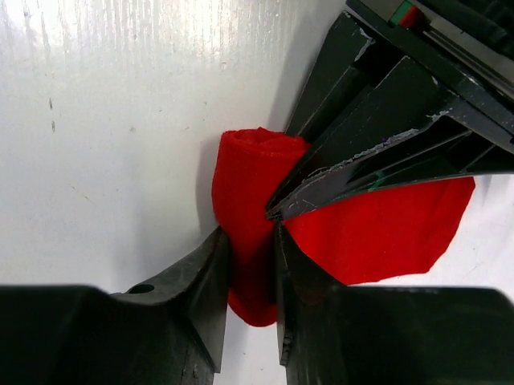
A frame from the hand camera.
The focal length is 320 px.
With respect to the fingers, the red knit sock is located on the right.
